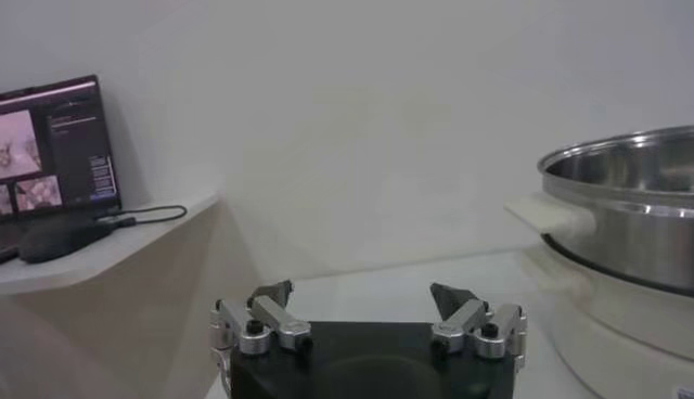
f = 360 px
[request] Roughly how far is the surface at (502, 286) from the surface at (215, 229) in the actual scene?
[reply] Roughly 542 millimetres.
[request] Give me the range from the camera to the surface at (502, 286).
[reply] Depth: 564 millimetres.
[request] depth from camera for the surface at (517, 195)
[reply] The surface at (517, 195) sits about 654 millimetres away.
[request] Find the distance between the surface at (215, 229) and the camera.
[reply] Somewhere near 718 millimetres.
